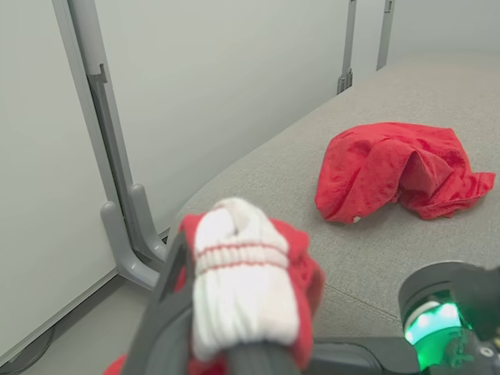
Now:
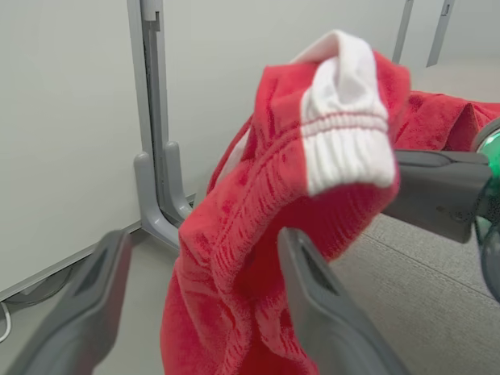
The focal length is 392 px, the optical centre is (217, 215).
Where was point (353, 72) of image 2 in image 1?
moved
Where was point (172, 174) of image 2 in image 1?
[141, 216]
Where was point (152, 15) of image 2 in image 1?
[97, 69]
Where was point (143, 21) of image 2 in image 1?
[89, 75]
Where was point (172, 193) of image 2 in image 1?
[145, 234]
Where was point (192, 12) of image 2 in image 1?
[137, 57]
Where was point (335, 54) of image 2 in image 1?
moved
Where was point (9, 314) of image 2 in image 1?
out of view
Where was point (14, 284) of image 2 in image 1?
out of view
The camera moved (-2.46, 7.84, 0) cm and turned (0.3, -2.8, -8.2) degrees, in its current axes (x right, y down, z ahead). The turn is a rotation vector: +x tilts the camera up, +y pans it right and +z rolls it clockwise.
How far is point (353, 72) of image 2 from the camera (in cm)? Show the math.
Same point in image 1: it moved, so can't triangulate
Depth by eye ≈ 9.3 cm
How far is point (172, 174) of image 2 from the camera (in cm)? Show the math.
Same point in image 1: (141, 216)
Lens distortion: small
Corrected for the turn = (141, 216) rotated by (-0.3, 2.8, 8.2) degrees = (161, 209)
Parallax in y = 209 - 174 = 35 px
Pixels from centre = 209 - 215 = -6 px
Depth = (focal length * move down - pixels from centre * move ahead) / parallax = (392 * 7.84 - (-6) * 0) / 35 = (3073.28 - 0) / 35 = 3073.28 / 35 = 87.8 cm
